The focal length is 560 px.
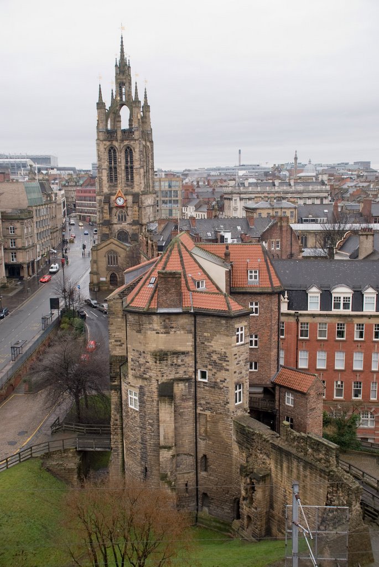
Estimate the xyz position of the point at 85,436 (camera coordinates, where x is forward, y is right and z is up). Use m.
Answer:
(42.50, -7.91, -11.63)

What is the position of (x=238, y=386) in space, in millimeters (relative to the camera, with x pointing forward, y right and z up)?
(34969, 3046, -6455)

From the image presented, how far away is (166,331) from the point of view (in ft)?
114

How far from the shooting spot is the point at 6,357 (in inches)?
2373

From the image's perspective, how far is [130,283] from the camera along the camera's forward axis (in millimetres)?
39469

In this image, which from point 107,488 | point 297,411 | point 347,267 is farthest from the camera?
point 347,267

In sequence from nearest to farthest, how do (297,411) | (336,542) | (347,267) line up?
(336,542), (297,411), (347,267)

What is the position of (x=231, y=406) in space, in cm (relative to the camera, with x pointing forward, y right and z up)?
(3462, 260, -762)

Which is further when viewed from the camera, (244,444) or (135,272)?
(135,272)

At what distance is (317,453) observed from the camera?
98.3 feet

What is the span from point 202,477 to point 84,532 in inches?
364

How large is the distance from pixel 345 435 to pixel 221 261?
16.6 m

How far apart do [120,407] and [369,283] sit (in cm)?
2477

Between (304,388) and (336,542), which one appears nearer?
(336,542)

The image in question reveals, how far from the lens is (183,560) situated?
2820cm

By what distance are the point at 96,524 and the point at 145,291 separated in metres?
14.2

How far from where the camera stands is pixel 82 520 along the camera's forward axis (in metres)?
28.2

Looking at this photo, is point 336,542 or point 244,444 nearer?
point 336,542

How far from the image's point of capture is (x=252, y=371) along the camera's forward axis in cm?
4216

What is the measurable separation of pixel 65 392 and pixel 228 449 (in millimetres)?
20358

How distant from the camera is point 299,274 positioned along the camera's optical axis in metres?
51.1

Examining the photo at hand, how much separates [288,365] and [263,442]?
58.6 feet

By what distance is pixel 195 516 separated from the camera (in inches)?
1412
